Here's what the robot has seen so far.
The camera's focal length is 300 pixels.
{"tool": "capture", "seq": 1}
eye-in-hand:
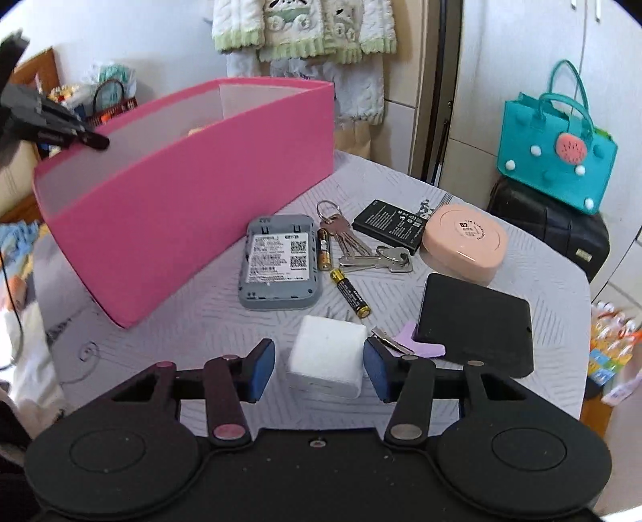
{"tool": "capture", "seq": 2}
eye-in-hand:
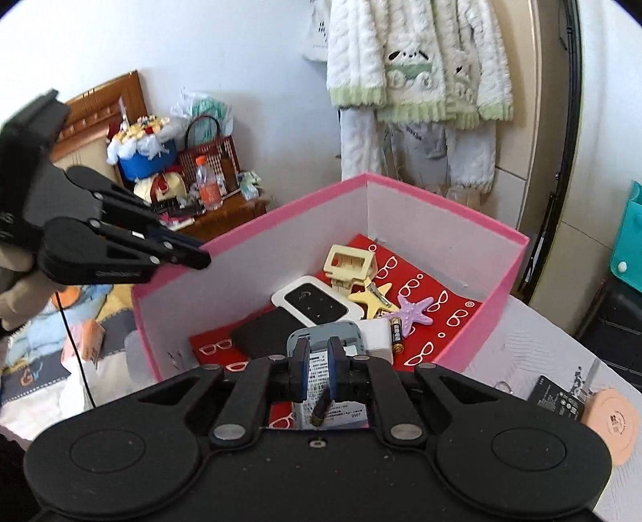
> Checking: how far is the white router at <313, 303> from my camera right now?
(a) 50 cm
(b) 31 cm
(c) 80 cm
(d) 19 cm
b
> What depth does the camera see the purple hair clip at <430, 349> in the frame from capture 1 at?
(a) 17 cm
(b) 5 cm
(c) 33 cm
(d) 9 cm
a
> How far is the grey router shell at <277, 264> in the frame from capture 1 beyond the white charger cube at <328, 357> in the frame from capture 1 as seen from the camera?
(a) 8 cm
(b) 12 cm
a
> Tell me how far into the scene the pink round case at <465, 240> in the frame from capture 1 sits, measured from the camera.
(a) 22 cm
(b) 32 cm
a
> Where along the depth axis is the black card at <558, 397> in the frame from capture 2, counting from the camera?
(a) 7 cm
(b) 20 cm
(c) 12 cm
b
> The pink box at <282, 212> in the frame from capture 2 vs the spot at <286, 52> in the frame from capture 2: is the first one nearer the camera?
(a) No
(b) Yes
b
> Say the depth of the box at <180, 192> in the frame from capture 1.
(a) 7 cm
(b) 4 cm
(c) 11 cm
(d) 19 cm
d
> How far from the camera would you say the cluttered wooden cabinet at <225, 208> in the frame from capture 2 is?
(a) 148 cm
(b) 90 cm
b
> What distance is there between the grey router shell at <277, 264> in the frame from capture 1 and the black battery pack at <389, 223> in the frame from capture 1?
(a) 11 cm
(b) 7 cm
a
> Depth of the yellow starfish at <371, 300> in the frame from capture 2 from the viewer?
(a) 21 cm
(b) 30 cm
b
